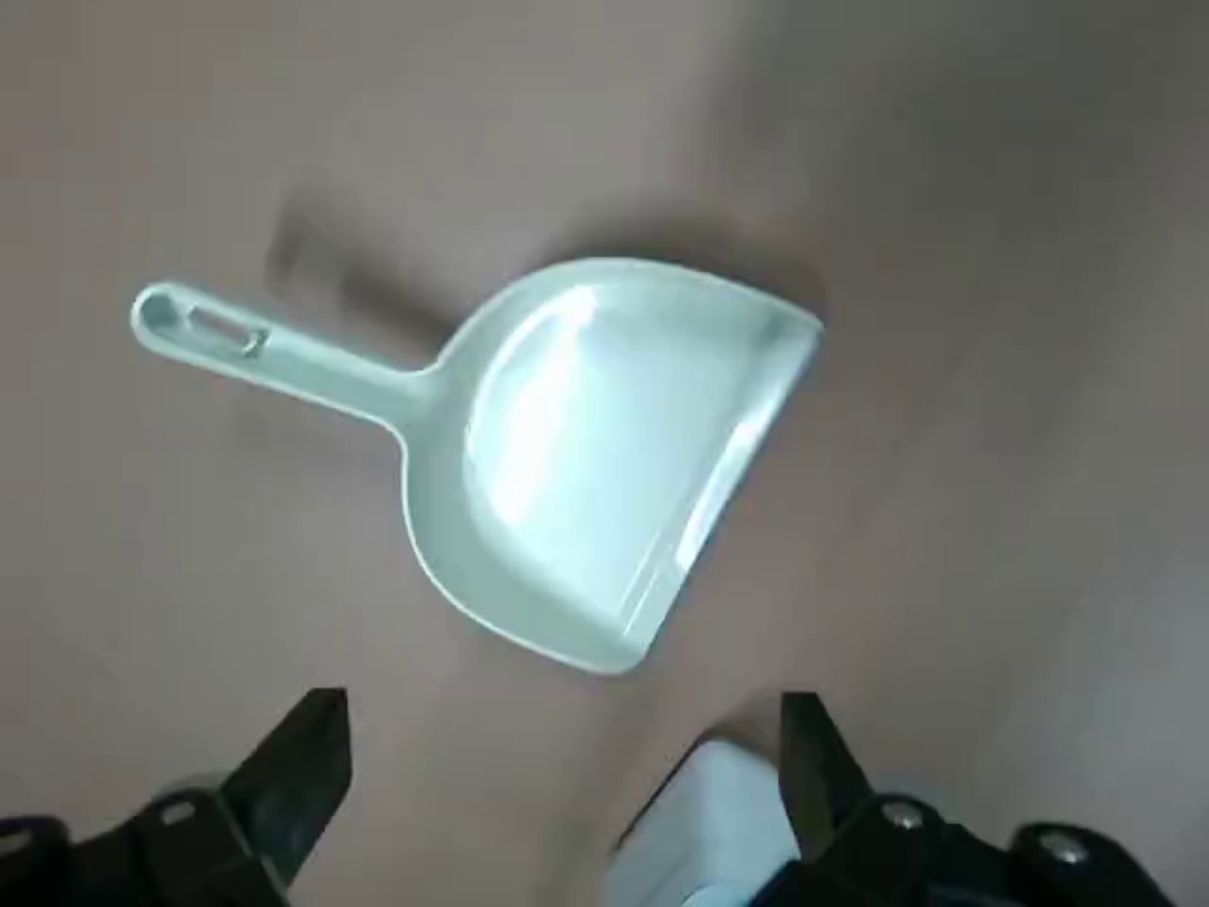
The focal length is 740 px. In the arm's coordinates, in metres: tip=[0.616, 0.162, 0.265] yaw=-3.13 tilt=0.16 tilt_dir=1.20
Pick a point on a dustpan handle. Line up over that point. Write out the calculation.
Dustpan handle: pixel (186, 325)
Spot straight below the gripper: (629, 425)
Offset right in the image ≈ -0.199 m
Offset up in the image ≈ 0.062 m
Image right, in the arm's axes = (cos(yaw), sin(yaw)) = (cos(-3.13), sin(-3.13)) = (-1.000, -0.012)
Image up, in the arm's axes = (-sin(yaw), cos(yaw)) = (0.012, -1.000)
Move = offset right × image right + offset up × image up = -0.199 × (-1.000, -0.012) + 0.062 × (0.012, -1.000) = (0.200, -0.060) m
Target = tip + move = (0.616, 0.162) + (0.200, -0.060) = (0.816, 0.102) m
Length of the move = √(0.200² + (-0.060)²) = 0.209 m
Lined up already (within 0.02 m)? 0.209 ≥ 0.02, so no
